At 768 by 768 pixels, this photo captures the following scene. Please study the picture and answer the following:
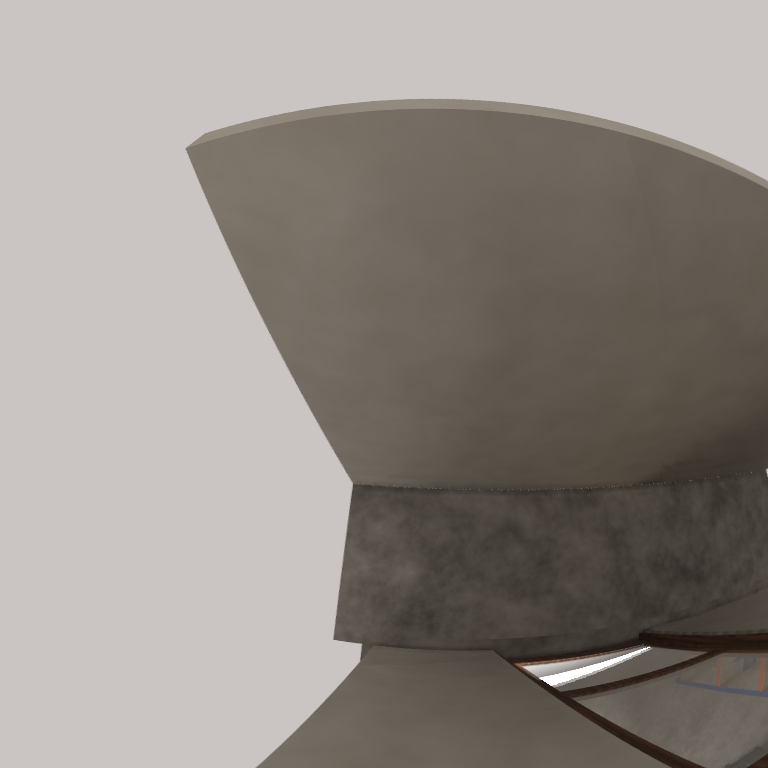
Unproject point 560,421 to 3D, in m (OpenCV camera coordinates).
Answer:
(0.817, 0.174, 1.514)

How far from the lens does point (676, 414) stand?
1.364m

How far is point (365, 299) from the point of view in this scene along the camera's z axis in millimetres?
1008

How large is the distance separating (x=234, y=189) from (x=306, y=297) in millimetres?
391

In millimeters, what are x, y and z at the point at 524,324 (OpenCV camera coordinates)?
(427, -181, 1021)

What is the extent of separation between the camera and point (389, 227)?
793 millimetres

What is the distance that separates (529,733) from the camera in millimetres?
568

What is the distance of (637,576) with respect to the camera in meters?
1.939

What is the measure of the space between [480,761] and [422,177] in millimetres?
1303

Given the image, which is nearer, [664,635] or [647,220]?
[647,220]

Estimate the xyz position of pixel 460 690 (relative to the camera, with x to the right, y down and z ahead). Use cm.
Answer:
(30.1, 120.7, 102.4)

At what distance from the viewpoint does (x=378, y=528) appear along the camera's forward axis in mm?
2417

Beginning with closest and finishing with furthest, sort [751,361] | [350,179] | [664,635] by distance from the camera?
[350,179] → [751,361] → [664,635]

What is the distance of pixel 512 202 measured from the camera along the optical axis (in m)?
0.691

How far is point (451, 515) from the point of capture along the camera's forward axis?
2.418 meters

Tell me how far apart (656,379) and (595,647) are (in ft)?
6.537

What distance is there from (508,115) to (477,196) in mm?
203

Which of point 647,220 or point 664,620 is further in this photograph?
point 664,620

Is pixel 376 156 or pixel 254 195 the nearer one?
pixel 376 156

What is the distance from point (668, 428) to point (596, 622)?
58.66 inches

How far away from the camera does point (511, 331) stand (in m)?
1.055

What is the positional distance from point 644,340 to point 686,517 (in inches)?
92.03

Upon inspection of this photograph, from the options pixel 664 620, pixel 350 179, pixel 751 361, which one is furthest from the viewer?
pixel 664 620
